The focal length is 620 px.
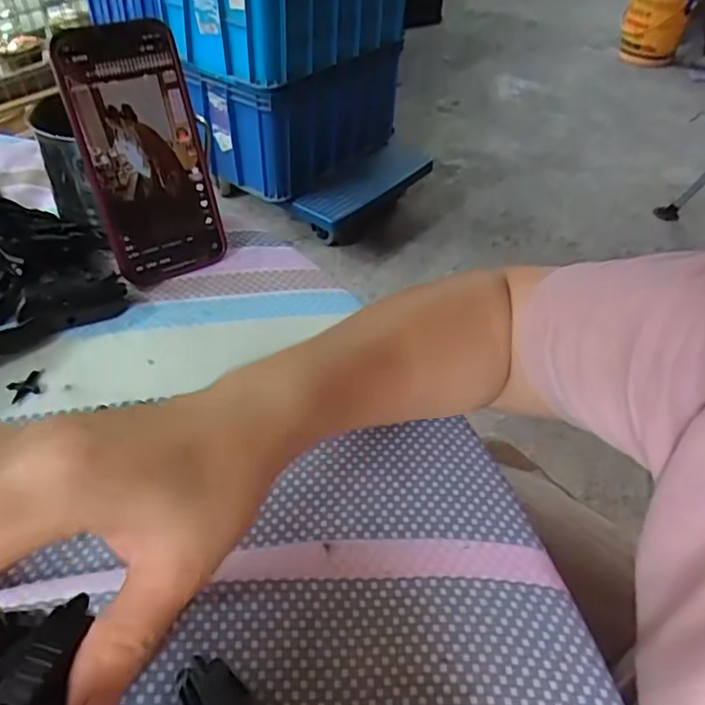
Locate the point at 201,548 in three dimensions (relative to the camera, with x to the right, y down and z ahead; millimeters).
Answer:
(-48, 62, 199)

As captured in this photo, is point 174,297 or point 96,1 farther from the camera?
point 96,1

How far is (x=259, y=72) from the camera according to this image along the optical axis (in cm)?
149.6

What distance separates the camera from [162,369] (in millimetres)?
375

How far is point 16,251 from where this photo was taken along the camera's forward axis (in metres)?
0.399

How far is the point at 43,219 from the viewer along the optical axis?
432mm

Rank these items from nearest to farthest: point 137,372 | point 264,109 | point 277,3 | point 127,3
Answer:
1. point 137,372
2. point 277,3
3. point 264,109
4. point 127,3

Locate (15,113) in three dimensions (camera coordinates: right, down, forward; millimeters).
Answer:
(-1357, -963, 2432)

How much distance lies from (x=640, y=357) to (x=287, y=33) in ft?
4.719

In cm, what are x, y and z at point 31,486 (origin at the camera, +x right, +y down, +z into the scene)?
(-9.4, 3.9, 18.2)

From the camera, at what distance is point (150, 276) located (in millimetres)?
425

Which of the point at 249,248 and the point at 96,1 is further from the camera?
the point at 96,1

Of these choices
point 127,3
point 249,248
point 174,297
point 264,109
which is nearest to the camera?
point 174,297

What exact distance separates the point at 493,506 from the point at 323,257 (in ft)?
4.905

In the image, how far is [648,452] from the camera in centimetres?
29.5

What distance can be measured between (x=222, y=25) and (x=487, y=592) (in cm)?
156.4

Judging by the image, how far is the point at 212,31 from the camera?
1.488 m

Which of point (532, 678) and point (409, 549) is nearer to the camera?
point (532, 678)

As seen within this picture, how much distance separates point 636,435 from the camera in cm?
29.7

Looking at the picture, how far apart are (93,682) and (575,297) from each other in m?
0.266

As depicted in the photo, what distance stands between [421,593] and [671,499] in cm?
12.3

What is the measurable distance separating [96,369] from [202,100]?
5.057 feet

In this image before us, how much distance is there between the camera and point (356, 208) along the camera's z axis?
1771 mm
